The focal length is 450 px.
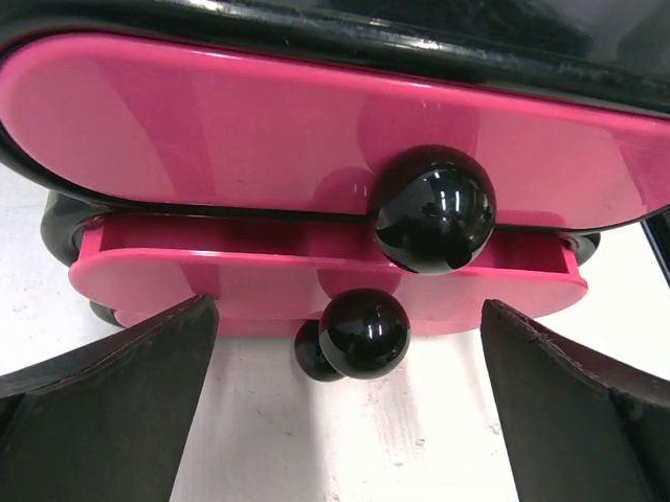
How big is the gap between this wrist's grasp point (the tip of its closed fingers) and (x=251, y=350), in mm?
101

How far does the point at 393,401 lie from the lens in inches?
9.36

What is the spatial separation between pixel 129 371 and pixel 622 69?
0.124m

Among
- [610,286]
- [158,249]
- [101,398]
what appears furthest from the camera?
[610,286]

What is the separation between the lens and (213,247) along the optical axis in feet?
0.430

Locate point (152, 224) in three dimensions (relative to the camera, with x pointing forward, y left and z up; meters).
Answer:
(0.131, 0.051, 0.008)

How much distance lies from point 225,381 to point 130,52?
6.96 inches

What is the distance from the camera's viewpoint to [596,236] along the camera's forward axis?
16.4 centimetres

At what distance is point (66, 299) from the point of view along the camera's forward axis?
225 millimetres

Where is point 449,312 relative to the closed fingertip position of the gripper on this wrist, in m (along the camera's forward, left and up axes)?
(0.030, -0.042, -0.006)

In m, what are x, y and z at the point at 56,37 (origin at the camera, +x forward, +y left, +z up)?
(0.075, 0.045, 0.034)

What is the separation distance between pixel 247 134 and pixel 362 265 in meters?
0.058

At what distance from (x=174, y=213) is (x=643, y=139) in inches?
4.71

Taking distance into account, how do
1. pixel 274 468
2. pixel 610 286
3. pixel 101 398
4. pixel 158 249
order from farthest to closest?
pixel 610 286
pixel 274 468
pixel 158 249
pixel 101 398

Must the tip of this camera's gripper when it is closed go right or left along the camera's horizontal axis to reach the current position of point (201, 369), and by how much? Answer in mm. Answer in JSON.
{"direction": "left", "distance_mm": 45}

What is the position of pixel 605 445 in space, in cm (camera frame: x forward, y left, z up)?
(6.9, -4.4, -3.1)

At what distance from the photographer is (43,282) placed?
226 millimetres

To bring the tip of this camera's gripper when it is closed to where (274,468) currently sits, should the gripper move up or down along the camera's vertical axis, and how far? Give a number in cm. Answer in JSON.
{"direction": "down", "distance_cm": 8.3}

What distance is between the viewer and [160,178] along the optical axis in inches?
4.25

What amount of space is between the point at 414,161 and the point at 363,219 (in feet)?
0.111

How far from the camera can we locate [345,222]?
5.14 inches

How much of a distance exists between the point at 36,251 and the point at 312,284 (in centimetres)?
16.3

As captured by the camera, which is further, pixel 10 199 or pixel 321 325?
pixel 10 199

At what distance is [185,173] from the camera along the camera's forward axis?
106 millimetres

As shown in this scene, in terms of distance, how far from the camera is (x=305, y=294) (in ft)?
0.512

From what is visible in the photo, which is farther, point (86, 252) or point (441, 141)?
point (86, 252)

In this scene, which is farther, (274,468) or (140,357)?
(274,468)
